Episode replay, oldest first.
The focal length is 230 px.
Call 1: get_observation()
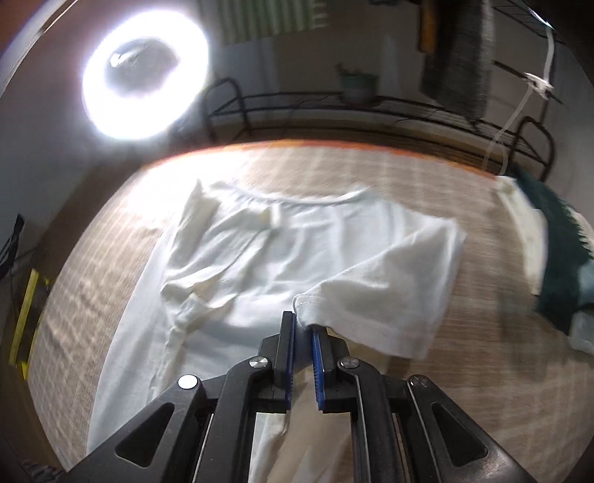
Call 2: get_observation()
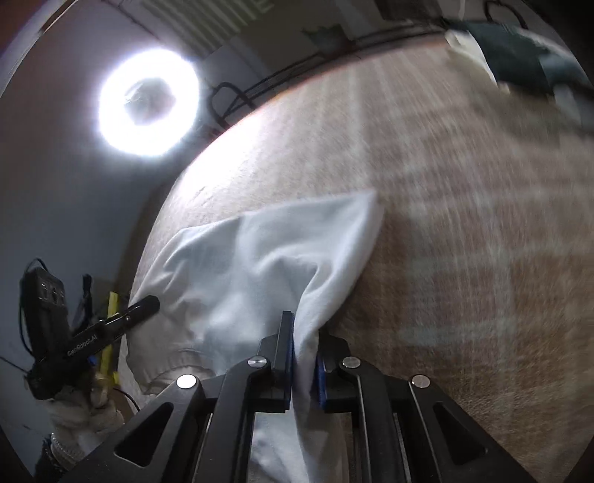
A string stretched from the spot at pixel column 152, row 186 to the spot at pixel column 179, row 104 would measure 89.3 inches.
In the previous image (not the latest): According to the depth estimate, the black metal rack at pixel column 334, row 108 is 28.2 inches from the camera.
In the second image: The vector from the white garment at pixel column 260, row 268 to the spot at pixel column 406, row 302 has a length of 3.8 inches.
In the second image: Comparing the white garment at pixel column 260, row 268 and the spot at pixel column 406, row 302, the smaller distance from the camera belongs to the spot at pixel column 406, row 302.
